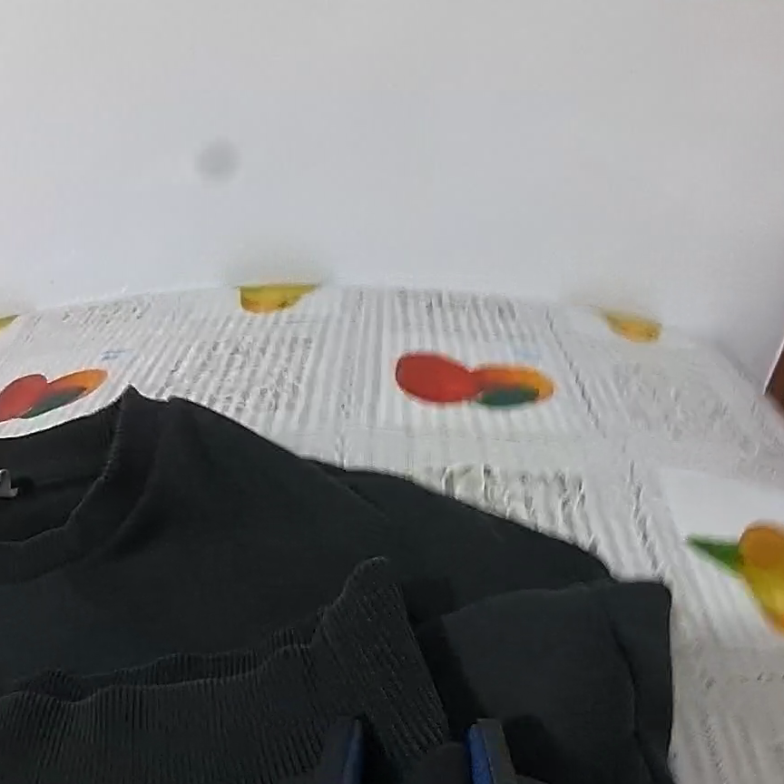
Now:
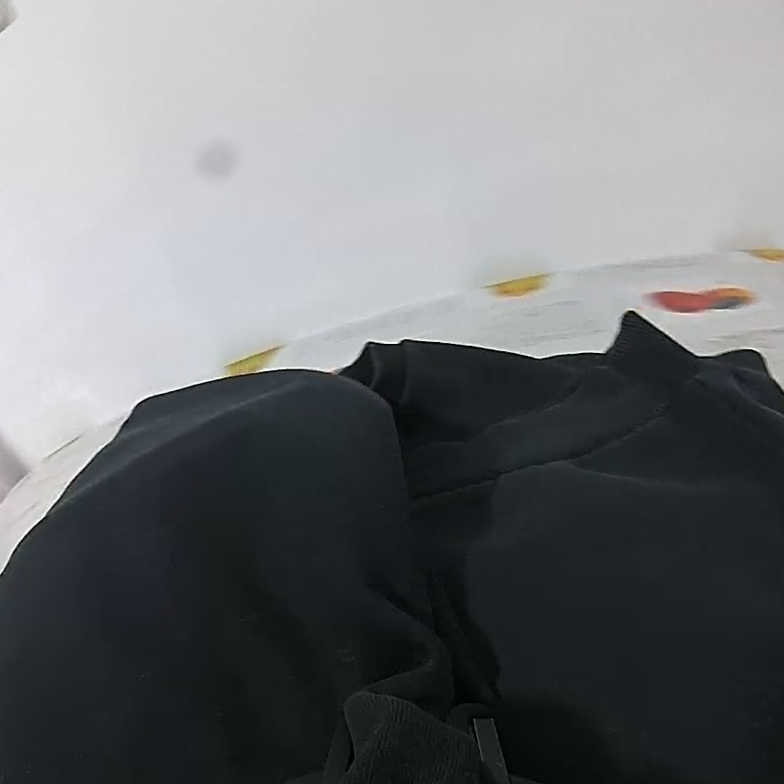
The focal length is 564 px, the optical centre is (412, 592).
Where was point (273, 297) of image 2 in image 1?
[17, 261]
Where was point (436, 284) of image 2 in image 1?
[183, 276]
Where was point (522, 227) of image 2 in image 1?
[302, 225]
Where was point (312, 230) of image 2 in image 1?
[66, 193]
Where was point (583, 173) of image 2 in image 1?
[405, 173]
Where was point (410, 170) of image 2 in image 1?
[187, 135]
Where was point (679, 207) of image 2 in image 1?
[525, 241]
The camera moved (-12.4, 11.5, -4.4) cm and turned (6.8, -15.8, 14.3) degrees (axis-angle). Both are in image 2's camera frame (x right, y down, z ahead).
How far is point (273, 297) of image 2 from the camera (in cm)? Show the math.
In image 1: (17, 261)
Lens distortion: too large to triangulate
Depth ≈ 41.5 cm
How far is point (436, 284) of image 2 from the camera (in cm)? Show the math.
In image 1: (183, 276)
Lens distortion: too large to triangulate
Depth ≈ 41.8 cm
